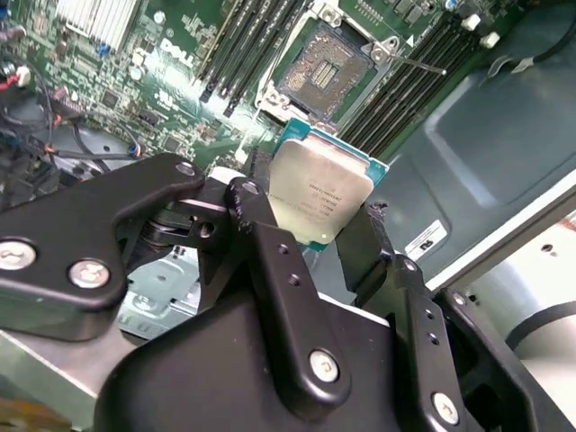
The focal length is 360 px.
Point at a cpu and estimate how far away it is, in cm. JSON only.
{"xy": [319, 191], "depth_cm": 14.5}
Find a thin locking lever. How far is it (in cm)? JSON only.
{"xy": [418, 63], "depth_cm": 26.6}
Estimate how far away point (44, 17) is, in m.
0.252
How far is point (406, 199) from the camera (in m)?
0.269
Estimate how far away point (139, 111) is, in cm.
29.1
